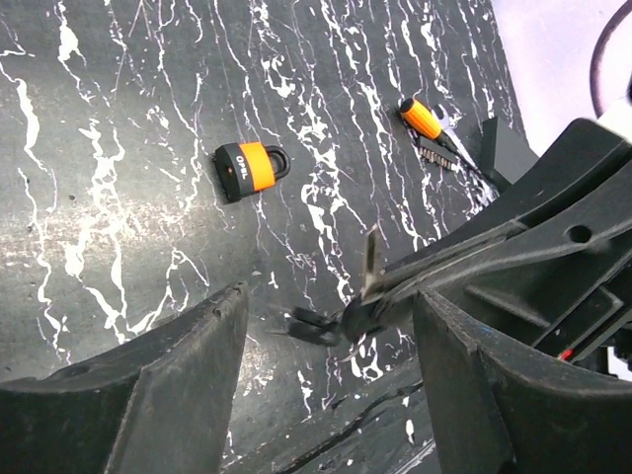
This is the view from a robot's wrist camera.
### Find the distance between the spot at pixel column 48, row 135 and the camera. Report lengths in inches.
12.0 in

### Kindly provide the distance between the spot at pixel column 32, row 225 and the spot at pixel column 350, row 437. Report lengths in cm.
32.9 cm

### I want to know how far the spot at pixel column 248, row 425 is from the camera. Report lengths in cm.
35.6 cm

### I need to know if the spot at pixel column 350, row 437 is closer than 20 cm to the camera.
No

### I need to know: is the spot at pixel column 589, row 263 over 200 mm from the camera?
No

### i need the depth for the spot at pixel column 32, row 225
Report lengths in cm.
29.0 cm

